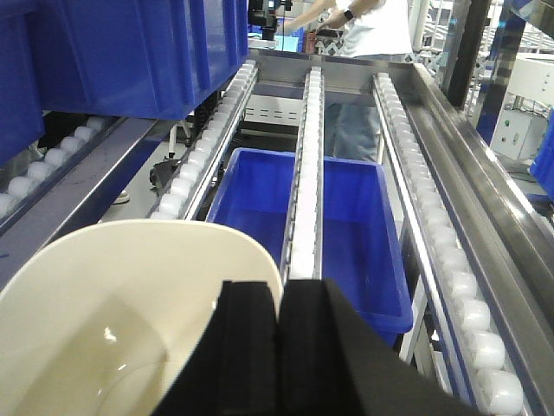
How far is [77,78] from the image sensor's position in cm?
52.0

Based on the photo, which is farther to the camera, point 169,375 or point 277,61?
point 277,61

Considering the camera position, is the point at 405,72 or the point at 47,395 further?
the point at 405,72

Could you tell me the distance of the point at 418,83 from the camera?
0.906 meters

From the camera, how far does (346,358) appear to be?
0.251ft

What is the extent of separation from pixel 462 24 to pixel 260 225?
1.868ft

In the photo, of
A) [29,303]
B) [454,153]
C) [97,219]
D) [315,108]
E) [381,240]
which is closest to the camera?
[29,303]

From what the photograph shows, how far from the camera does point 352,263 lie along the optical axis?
2.965 feet

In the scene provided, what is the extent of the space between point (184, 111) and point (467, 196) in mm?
363

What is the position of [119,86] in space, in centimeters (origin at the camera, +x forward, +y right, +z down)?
(52.1, -18.8, -12.7)

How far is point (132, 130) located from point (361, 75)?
57.3 centimetres

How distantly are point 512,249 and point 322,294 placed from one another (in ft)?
1.266

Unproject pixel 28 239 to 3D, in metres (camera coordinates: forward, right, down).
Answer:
(0.349, -0.199, 0.038)

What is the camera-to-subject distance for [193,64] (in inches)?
21.38

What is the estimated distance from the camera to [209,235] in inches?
10.51

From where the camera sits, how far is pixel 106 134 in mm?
558

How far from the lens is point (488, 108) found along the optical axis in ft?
2.794

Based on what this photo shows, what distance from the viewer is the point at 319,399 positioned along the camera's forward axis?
74mm

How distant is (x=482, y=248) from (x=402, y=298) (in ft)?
0.791

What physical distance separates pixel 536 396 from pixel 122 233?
0.302m

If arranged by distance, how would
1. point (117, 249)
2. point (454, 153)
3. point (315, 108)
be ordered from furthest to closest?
point (315, 108)
point (454, 153)
point (117, 249)

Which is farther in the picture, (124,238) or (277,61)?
(277,61)

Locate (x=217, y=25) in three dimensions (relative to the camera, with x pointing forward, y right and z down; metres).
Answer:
(0.632, -0.087, -0.242)
